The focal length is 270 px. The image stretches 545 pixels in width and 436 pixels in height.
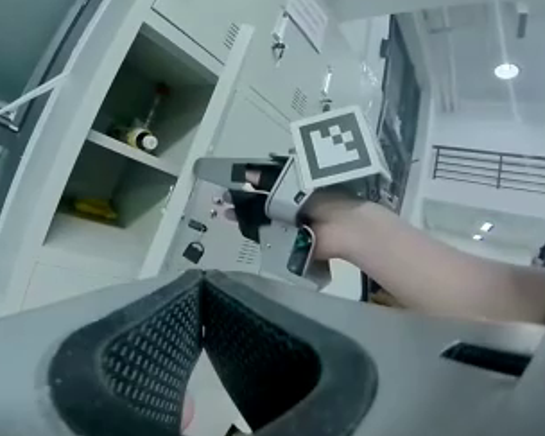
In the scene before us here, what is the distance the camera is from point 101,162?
707mm

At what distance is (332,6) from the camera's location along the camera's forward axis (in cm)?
162.1

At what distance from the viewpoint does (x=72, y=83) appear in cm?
42.9

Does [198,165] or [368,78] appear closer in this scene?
[198,165]

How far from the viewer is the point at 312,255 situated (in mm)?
267

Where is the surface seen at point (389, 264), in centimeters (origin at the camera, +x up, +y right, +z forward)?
(-4.5, 10.7, 25.8)

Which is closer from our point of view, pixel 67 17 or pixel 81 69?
pixel 81 69

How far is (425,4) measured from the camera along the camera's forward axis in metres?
1.356

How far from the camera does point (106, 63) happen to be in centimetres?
32.1

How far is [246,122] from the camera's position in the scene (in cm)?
61.0

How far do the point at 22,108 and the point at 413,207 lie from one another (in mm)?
6748

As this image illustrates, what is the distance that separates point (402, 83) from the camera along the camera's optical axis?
4.647 metres

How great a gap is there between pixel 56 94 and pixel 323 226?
948mm

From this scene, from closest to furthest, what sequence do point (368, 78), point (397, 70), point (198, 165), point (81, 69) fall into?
point (198, 165) < point (81, 69) < point (368, 78) < point (397, 70)

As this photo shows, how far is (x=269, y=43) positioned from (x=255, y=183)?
1.691 ft

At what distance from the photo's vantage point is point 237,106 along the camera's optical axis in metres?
0.572

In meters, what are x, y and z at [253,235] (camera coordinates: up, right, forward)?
(-0.021, -0.021, 0.327)

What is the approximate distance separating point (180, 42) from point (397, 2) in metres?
1.805

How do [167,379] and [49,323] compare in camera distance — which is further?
[167,379]

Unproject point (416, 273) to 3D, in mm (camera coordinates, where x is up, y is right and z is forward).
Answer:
(-53, 129, 251)

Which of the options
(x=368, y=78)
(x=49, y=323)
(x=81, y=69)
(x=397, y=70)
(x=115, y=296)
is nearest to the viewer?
(x=49, y=323)

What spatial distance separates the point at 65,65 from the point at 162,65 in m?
0.582

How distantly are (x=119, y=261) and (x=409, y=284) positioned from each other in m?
0.450
